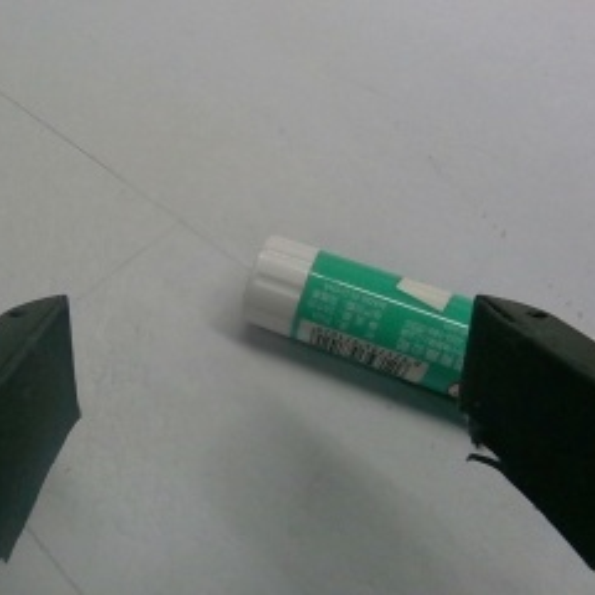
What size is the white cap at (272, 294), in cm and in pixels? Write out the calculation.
True size ≈ 2.5 cm
Endpoints: (261, 326), (293, 240)
Size in the image = √((293 - 261)² + (326 - 240)²) = 92 px
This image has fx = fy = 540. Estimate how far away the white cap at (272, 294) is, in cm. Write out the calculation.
Depth = focal length × true size / size in the image = 540 × 2.5 / 92 = 14.7 cm
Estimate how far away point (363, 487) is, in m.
0.13
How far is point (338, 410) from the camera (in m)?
0.14
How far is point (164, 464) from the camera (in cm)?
13.5
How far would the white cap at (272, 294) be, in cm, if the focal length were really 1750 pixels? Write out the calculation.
Depth = focal length × true size / size in the image = 1750 × 2.5 / 92 = 47.6 cm
